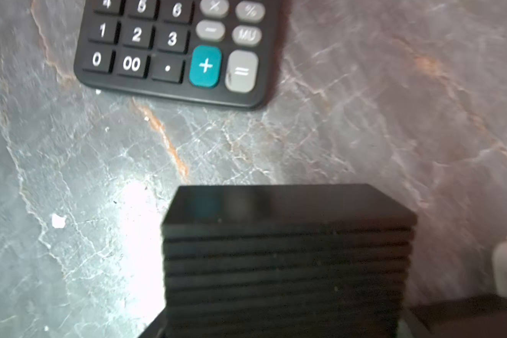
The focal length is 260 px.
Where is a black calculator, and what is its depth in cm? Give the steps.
Position in the image: (183, 10)
Endpoints: (85, 5), (278, 25)
Size in pixels = sqrt((278 - 85)^2 + (25 - 5)^2) = 194 px
Actual size ≈ 11.9 cm
Depth = focal length * actual size / size in pixels = 260 * 11.9 / 194 = 15.9 cm
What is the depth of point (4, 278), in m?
0.144
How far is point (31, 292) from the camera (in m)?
0.142
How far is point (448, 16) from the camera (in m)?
0.176
